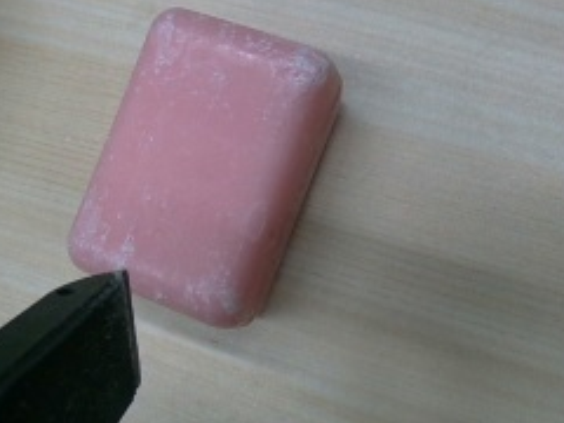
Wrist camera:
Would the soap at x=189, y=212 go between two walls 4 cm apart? No.
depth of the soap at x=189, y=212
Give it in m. 0.129
